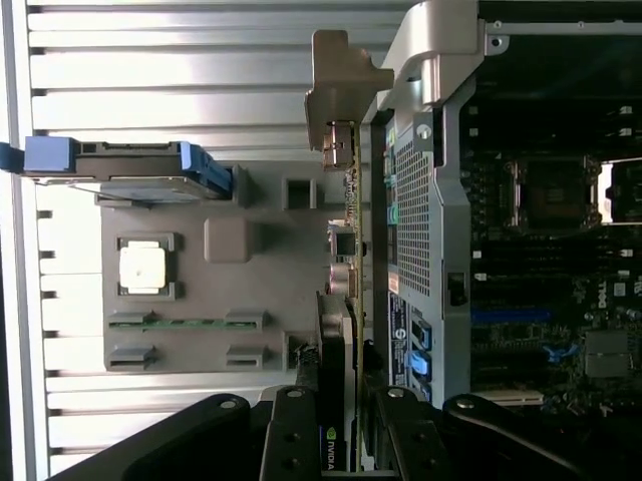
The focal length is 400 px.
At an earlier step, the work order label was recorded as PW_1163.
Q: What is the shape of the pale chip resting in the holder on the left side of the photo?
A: The chip is roughly square.
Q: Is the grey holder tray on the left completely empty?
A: No, it holds several components.
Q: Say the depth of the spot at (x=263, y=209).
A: Roughly 39.0 centimeters
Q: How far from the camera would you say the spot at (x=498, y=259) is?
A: Roughly 38.2 centimeters
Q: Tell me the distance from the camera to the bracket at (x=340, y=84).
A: Roughly 12.2 centimeters
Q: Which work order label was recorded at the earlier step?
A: PW_1163
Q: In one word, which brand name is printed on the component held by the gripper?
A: NVIDIA
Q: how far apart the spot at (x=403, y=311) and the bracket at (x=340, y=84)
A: Roughly 29.6 centimeters
